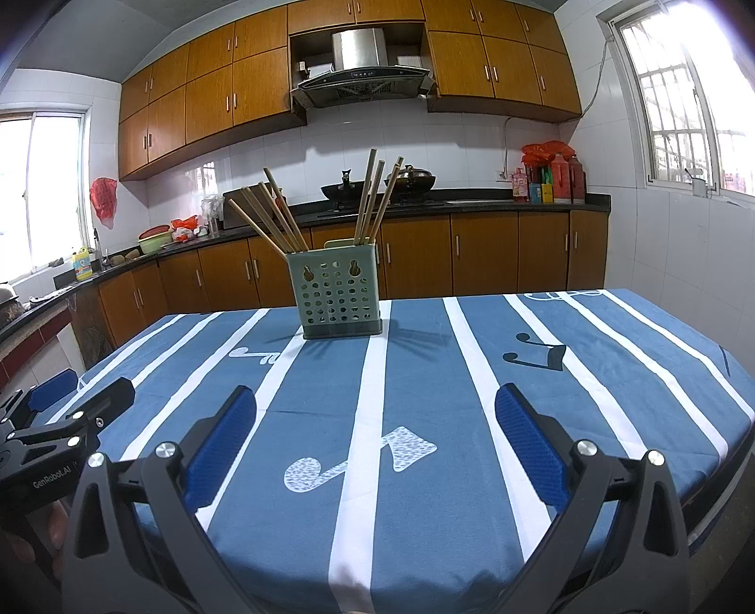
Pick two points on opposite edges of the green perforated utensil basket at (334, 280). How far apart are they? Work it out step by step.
Actual size ≈ 12.9 cm
Edge pixels: (294, 292), (377, 285)
Size in the image = √((377 - 294)² + (292 - 285)²) = 83 px
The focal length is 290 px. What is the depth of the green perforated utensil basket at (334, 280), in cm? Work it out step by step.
Depth = focal length · actual size / size in the image = 290 · 12.9 / 83 = 45.1 cm
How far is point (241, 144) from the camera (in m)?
1.820
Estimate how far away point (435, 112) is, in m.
1.743
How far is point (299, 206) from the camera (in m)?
1.983
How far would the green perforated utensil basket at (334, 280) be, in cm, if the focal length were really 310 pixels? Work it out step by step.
Depth = focal length · actual size / size in the image = 310 · 12.9 / 83 = 48.2 cm
